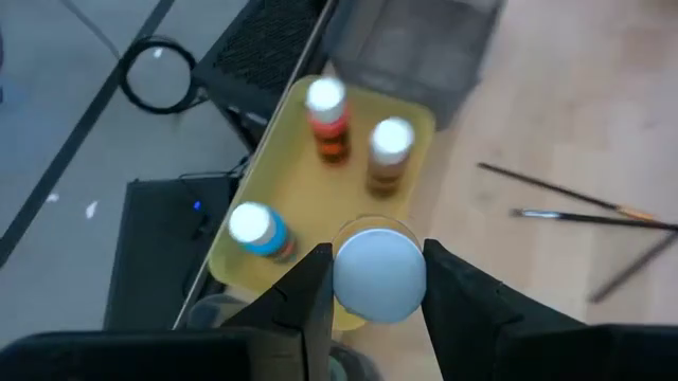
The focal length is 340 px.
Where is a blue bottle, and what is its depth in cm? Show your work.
Position in the image: (255, 229)
Endpoints: (248, 250), (279, 215)
Span in the image = √((279 − 248)² + (250 − 215)²) = 47 px
Real span ≈ 3.2 cm
Distance from the camera = focal length × real span / span in the image = 340 × 3.2 / 47 = 23.1 cm
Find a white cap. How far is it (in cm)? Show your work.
Position in the image: (380, 277)
Endpoints: (379, 228), (379, 322)
Span in the image = 322 − 228 = 94 px
Real span ≈ 2.4 cm
Distance from the camera = focal length × real span / span in the image = 340 × 2.4 / 94 = 8.7 cm
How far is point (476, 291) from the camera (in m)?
0.071
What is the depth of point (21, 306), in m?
1.100
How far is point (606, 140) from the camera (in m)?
0.333
